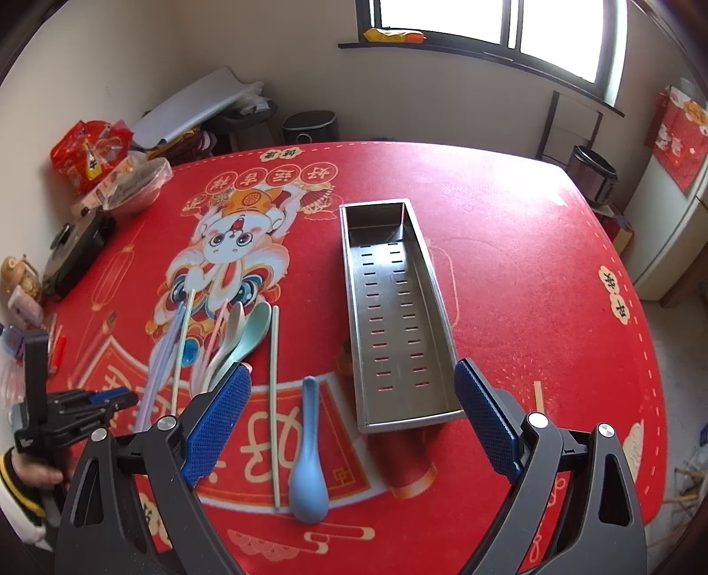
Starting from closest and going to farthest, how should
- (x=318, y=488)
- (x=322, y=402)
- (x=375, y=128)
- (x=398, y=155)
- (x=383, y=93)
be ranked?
(x=318, y=488) < (x=322, y=402) < (x=398, y=155) < (x=383, y=93) < (x=375, y=128)

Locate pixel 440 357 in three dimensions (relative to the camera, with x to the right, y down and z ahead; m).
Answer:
(0.094, 0.066, 0.267)

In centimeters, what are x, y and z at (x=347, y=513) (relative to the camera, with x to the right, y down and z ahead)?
(-0.1, 20.1, 19.1)

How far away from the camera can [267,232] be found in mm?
400

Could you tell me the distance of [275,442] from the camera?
0.760 ft

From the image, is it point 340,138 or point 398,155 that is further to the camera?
point 340,138

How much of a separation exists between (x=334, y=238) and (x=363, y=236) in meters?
0.04

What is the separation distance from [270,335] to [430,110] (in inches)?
48.79

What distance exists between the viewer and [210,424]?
0.08m

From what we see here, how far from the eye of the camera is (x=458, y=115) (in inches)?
39.95

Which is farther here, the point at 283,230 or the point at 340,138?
the point at 340,138

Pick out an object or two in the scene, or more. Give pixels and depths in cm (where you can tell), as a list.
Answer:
- covered bowl [136, 186]: 44.8 cm
- steel tray [393, 309]: 30.9 cm
- black case [75, 252]
- blue spoon [308, 473]: 20.3 cm
- bin [591, 173]

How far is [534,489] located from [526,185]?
1.883 feet

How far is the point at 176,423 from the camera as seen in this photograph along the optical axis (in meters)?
0.07

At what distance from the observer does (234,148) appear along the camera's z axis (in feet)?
3.31

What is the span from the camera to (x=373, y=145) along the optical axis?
53.8 centimetres

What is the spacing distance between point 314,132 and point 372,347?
3.283ft

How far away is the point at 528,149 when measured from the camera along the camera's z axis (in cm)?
107.1
